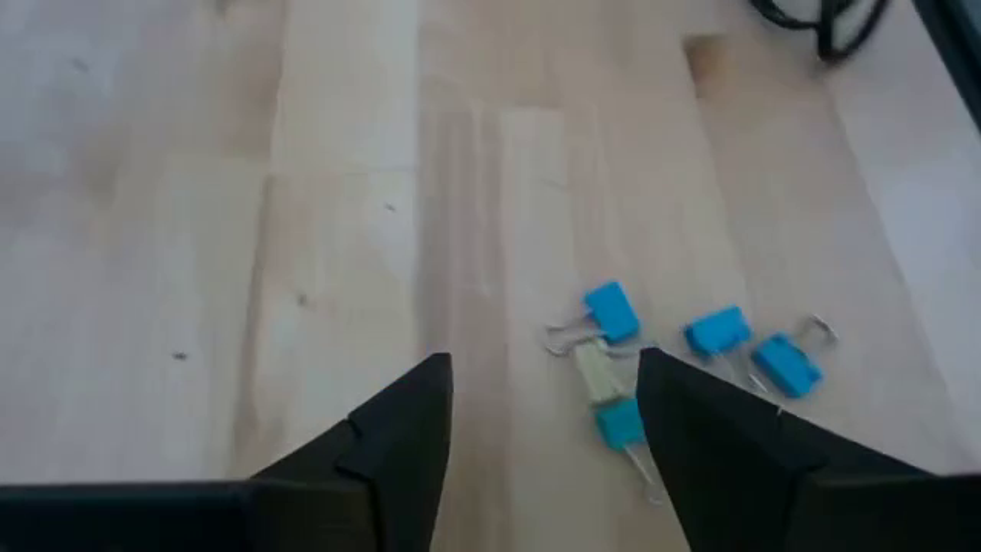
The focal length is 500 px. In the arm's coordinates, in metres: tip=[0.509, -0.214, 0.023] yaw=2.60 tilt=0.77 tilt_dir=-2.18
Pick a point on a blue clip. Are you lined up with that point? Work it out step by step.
Blue clip: at (716, 331)
Spot straight below the gripper: (530, 386)
Error right in the picture ≈ 0.048 m
Error up in the picture ≈ 0.014 m
Picture right, in the arm's axes = (cos(yaw), sin(yaw)) = (cos(2.60), sin(2.60)) = (-0.857, 0.516)
Picture up, in the arm's axes = (-sin(yaw), cos(yaw)) = (-0.516, -0.857)
Move = error right × picture right + error up × picture up = 0.048 × (-0.857, 0.516) + 0.014 × (-0.516, -0.857) = (-0.048, 0.013) m
Goal = tip + move = (0.509, -0.214) + (-0.048, 0.013) = (0.461, -0.201) m
Distance to move = √((-0.048)² + 0.013²) = 0.050 m
Lined up (within 0.02 m)? 0.050 ≥ 0.02, so no
